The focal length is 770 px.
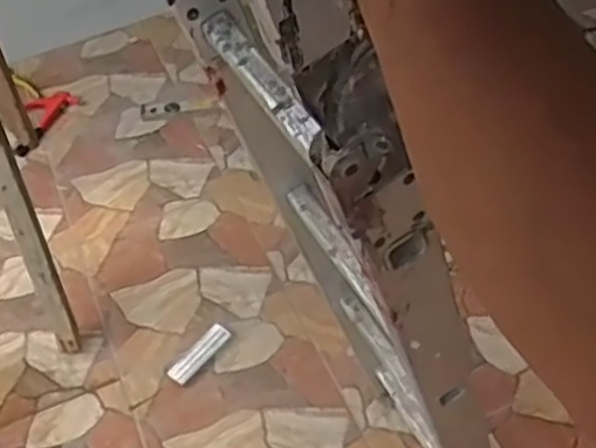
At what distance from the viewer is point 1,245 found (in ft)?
6.075

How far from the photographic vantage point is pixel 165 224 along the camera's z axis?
185.8cm

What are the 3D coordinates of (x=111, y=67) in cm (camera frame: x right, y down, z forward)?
(-54.9, -45.9, 227.9)

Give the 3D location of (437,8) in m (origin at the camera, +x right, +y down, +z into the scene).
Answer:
(0.045, -0.068, 0.246)

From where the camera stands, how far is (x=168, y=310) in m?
1.734

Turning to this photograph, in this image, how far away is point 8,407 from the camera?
158.2cm

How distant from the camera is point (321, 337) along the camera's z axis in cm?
163.3

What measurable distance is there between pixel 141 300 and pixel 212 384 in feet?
0.932

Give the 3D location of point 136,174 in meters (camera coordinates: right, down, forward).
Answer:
(-0.413, -0.126, 1.968)

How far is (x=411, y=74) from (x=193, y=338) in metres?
1.481

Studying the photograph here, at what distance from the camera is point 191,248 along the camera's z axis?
182.1 cm

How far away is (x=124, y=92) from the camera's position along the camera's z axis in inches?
83.56

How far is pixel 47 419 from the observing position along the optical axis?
156.0 centimetres

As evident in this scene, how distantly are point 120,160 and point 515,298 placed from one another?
6.050ft

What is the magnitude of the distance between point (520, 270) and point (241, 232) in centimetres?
161.8

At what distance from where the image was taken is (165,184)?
1.933 metres
